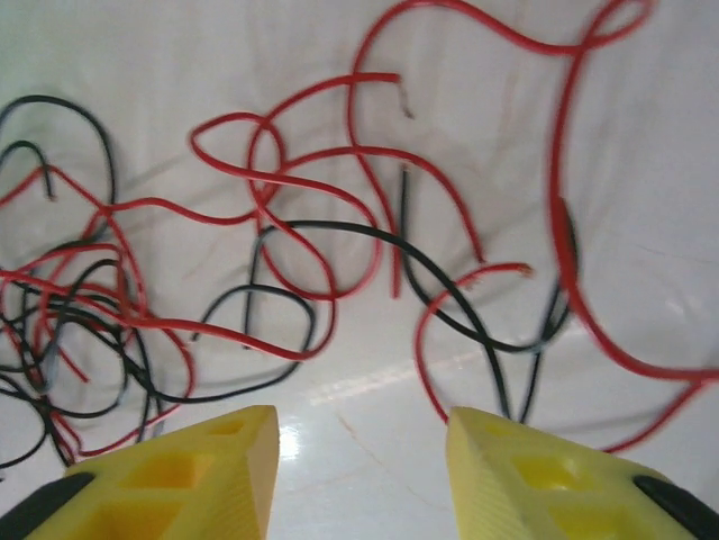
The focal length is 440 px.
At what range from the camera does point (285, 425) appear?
0.230m

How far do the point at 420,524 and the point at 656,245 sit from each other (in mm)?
171

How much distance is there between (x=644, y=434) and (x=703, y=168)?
0.105m

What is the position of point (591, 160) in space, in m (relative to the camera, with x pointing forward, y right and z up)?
(0.156, 0.083, 0.039)

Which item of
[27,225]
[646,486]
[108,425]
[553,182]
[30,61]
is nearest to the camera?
[646,486]

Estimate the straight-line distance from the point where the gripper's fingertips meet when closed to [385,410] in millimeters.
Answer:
121

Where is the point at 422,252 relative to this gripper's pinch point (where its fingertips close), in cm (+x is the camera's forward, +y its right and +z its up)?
(8.9, 2.6, 4.1)

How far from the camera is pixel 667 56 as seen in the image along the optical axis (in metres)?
0.142

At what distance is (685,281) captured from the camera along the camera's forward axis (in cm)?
15.8

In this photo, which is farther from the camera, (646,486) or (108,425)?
(108,425)

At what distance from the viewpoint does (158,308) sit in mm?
232

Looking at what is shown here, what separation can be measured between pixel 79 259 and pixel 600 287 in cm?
25.4

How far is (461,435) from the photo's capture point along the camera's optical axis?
0.279 ft

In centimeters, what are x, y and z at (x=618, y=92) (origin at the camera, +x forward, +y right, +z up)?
(14.8, 8.8, 6.0)

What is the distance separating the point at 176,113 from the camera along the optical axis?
0.646ft

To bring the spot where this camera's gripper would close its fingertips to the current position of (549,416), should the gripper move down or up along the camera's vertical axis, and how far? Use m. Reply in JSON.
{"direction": "down", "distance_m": 0.029}

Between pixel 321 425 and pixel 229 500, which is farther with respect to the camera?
pixel 321 425

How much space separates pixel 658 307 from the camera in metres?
0.163

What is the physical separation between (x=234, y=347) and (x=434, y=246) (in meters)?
0.115

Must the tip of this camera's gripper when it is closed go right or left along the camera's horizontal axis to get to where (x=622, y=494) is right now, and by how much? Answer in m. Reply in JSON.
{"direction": "right", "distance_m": 0.035}

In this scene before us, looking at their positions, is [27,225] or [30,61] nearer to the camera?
[30,61]

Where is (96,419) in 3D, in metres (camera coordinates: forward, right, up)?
(0.272, -0.163, -0.093)

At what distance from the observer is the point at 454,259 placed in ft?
0.590

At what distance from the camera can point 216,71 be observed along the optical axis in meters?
0.186

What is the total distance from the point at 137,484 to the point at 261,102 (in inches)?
6.22

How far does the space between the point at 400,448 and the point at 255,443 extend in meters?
0.152

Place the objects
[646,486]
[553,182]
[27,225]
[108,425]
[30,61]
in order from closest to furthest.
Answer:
[646,486]
[553,182]
[30,61]
[27,225]
[108,425]
